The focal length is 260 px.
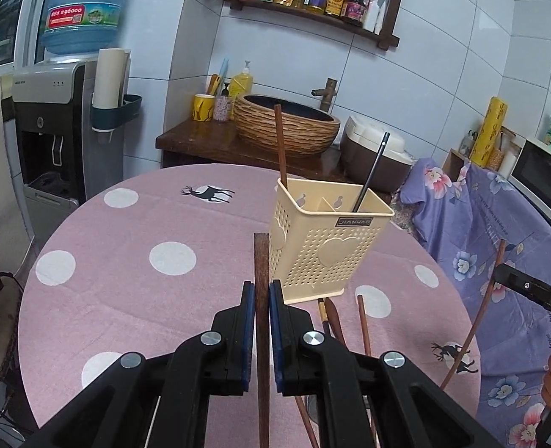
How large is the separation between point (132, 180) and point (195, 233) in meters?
0.224

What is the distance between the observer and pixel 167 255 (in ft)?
1.177

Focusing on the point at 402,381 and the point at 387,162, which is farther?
the point at 387,162

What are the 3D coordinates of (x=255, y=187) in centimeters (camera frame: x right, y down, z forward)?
(-4.6, -8.4, 59.9)

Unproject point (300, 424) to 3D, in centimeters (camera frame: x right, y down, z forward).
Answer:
(2.9, 20.8, 20.9)

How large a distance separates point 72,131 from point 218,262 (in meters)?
0.560

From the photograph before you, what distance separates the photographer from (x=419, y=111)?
1048 mm

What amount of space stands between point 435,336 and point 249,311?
0.408m

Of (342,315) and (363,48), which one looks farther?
(363,48)

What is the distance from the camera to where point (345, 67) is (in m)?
0.974

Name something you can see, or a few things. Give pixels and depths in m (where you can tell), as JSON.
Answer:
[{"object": "pink dotted tablecloth", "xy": [126, 277], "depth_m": 0.304}, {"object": "cream perforated utensil holder", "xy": [325, 247], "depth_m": 0.293}, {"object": "brown wooden chopstick", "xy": [261, 268], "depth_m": 0.117}, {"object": "woven basin", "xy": [287, 128]}, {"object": "water dispenser", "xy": [50, 128]}]

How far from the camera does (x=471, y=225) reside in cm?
85.8

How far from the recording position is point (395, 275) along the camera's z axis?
18.03 inches

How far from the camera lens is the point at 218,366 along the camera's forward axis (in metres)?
0.067

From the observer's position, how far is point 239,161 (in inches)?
30.06

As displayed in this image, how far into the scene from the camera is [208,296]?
0.321 m

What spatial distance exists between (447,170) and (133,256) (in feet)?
4.709
